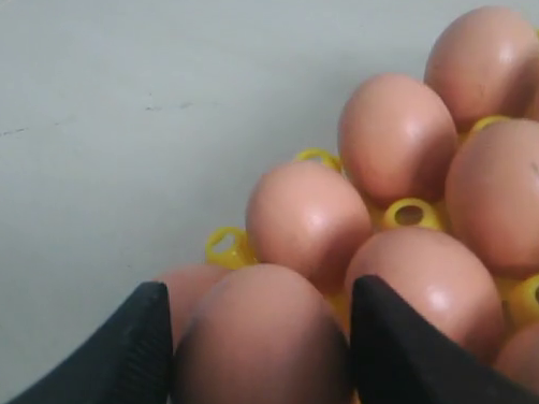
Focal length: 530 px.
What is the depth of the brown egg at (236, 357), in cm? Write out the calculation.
Real span ≈ 3.6 cm
Opposite edges: (175, 357), (347, 357)
Apparent span = 347 − 175 = 172 px
Depth = focal length × real span ÷ apparent span = 530 × 3.6 ÷ 172 = 11.1 cm
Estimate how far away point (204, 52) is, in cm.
39.7
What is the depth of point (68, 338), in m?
0.259
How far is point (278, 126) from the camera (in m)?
0.313
